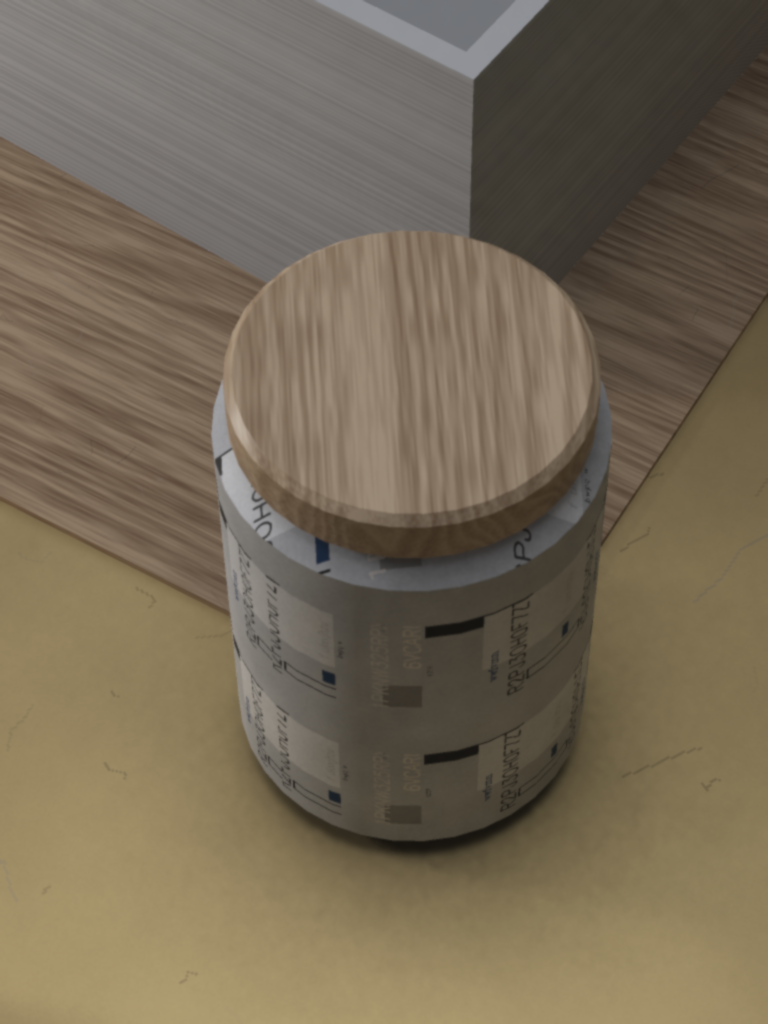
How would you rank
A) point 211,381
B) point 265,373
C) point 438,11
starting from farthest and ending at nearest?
1. point 438,11
2. point 211,381
3. point 265,373

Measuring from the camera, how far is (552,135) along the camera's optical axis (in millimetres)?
672

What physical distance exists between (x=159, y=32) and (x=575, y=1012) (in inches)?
10.81

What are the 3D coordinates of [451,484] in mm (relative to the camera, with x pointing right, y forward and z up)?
(14, 525, 6)

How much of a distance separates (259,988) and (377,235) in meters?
0.18

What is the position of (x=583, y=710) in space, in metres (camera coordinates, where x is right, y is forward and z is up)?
(0.051, 0.653, -0.050)

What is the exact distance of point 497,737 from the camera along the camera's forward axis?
592 mm

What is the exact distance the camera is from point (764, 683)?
657 mm

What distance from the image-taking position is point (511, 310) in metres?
0.55

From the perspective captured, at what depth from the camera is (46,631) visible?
668 millimetres

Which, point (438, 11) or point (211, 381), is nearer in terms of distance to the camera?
point (211, 381)

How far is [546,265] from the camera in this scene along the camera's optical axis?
28.18 inches

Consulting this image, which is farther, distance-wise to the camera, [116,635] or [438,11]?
[438,11]

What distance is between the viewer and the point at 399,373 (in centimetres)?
54.1

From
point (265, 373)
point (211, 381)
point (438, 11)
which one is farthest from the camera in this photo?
point (438, 11)

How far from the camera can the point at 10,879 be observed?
24.69 inches

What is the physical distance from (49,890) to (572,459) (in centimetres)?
18.3

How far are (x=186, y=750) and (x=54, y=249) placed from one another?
170 millimetres

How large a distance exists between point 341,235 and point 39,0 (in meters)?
0.10

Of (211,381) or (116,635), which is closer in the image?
(116,635)

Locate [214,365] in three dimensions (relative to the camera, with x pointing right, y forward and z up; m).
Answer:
(-0.047, 0.716, 0.041)

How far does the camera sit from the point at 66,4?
0.69 meters

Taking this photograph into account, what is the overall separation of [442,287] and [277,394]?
4.5 cm
